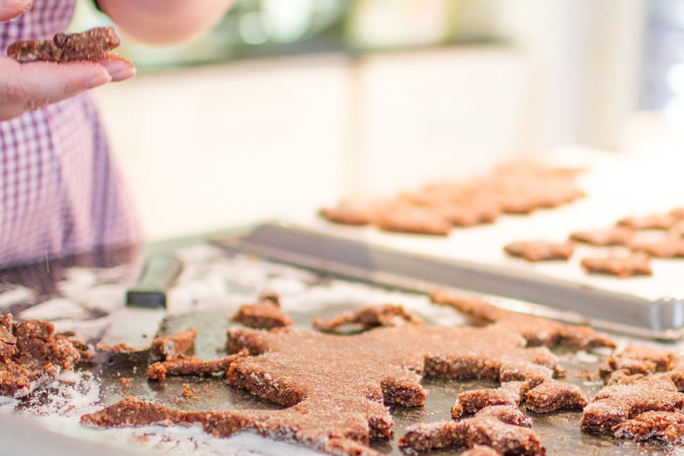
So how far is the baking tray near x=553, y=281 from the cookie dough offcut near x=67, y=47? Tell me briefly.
It comes to 14.8 inches.
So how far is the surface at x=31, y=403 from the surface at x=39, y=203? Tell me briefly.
It comes to 12.4 inches.
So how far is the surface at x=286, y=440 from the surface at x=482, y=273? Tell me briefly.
It comes to 12.9 inches.
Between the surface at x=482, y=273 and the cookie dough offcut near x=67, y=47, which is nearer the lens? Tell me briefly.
That's the cookie dough offcut near x=67, y=47.
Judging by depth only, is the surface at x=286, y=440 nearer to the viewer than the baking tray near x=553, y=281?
yes
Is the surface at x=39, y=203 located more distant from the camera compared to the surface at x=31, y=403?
yes
